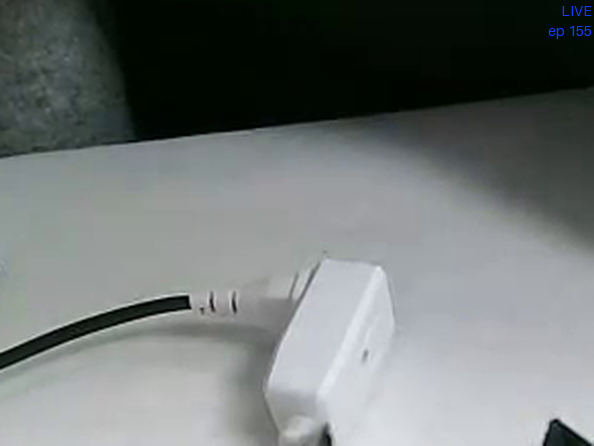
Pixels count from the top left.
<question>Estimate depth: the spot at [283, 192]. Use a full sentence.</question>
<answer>The picture puts the spot at [283, 192] at a depth of 31.5 cm.</answer>
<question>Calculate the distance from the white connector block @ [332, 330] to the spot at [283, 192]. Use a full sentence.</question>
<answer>As the crow flies, the white connector block @ [332, 330] to the spot at [283, 192] is 8.9 cm.</answer>
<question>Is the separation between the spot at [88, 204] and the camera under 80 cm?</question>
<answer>Yes</answer>
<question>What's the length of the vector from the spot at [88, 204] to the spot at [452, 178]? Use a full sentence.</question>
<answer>From the spot at [88, 204] to the spot at [452, 178] it is 12.7 cm.</answer>
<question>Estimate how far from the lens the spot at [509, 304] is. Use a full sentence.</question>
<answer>The range from the camera to the spot at [509, 304] is 25.9 cm.</answer>
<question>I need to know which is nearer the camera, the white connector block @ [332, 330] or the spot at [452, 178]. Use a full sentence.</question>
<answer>Depth-wise, of the white connector block @ [332, 330] and the spot at [452, 178], the nearer is the white connector block @ [332, 330].</answer>
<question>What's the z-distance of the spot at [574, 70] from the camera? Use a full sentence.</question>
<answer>Along the camera's viewing axis, the spot at [574, 70] is 36.0 cm out.</answer>
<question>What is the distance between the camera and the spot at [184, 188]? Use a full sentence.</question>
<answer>The distance from the camera to the spot at [184, 188] is 32.5 cm.</answer>
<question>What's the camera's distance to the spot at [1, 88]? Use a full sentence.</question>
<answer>From the lens, the spot at [1, 88] is about 37.2 cm away.</answer>
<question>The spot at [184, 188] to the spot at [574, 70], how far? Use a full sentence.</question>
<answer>The direct distance between the spot at [184, 188] and the spot at [574, 70] works out to 16.0 cm.</answer>
